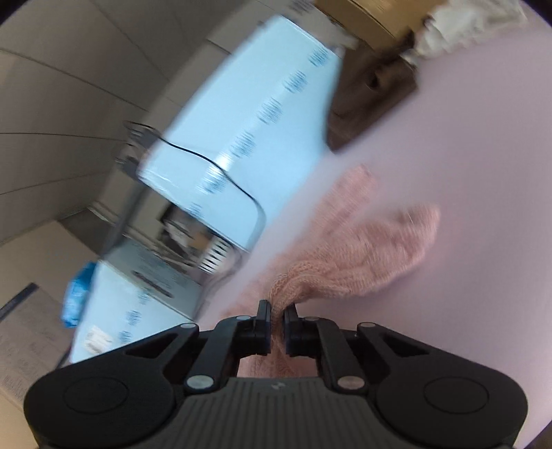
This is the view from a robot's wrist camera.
Comparing how far the point at x=207, y=175 and the point at x=167, y=96 are from the camera, the farther is the point at x=167, y=96.
The point at x=128, y=397 has a depth from the camera of 4.6 cm.
The estimated depth of the point at x=258, y=157 from the camera is 48.2 cm.
The camera sees the point at x=324, y=172 at a depth of 39.7 cm.
The point at x=249, y=237 has a depth from the camera of 53.4 cm.
From the lens, the point at x=208, y=44 is about 287.1 cm away.
